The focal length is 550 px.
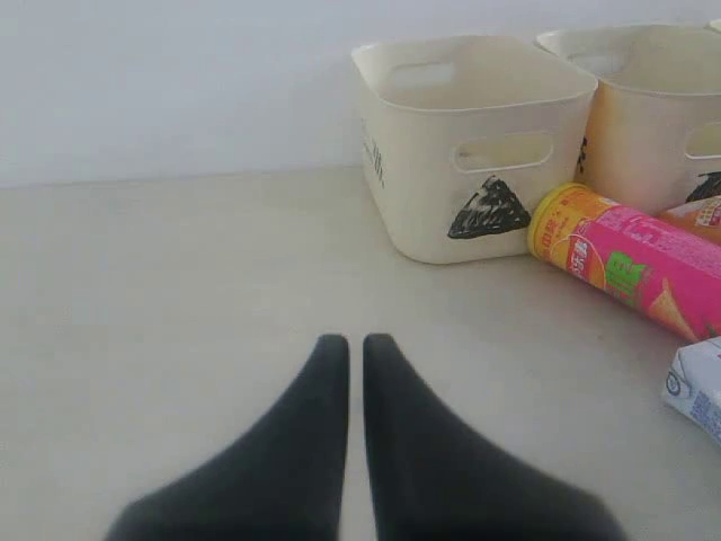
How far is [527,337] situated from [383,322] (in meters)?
0.11

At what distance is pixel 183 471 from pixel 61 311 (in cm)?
20.9

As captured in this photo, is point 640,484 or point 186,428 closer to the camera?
point 640,484

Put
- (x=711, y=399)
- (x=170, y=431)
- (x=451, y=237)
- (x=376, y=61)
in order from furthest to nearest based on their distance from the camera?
(x=376, y=61) > (x=451, y=237) > (x=170, y=431) > (x=711, y=399)

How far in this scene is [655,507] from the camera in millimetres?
292

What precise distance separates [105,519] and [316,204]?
36.9 cm

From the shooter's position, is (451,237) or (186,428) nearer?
(186,428)

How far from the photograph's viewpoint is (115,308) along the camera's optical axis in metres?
0.46

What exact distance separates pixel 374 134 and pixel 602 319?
247mm

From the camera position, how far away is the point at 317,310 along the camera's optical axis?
0.45 meters

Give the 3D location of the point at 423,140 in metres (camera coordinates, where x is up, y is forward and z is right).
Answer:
(0.080, 0.423, 0.049)

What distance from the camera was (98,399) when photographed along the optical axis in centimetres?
37.5

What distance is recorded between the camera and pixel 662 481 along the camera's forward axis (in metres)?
0.30

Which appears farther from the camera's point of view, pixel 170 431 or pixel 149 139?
pixel 149 139

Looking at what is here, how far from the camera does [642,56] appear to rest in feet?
2.04

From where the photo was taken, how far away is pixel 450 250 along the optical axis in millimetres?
484

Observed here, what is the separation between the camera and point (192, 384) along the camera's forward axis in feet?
1.25

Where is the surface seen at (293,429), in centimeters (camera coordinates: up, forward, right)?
(-2.7, 8.3, -1.0)

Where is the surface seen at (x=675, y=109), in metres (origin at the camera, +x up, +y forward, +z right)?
(0.098, 0.407, 0.230)

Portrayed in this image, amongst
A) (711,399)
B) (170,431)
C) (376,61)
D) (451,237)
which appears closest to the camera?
(711,399)

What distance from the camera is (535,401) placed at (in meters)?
0.36

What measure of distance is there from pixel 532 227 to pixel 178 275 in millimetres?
312

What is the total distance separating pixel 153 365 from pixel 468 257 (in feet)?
0.89
